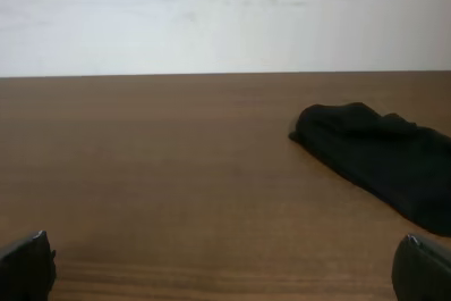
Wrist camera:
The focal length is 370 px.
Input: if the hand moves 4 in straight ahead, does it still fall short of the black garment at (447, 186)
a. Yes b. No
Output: a
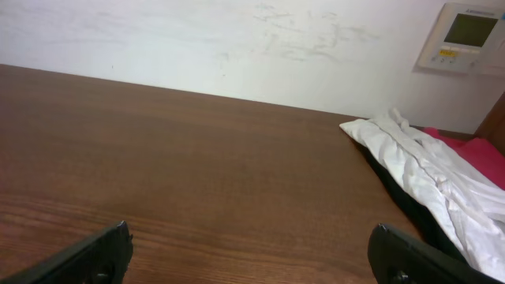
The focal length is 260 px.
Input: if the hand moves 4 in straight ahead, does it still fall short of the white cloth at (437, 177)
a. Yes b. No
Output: a
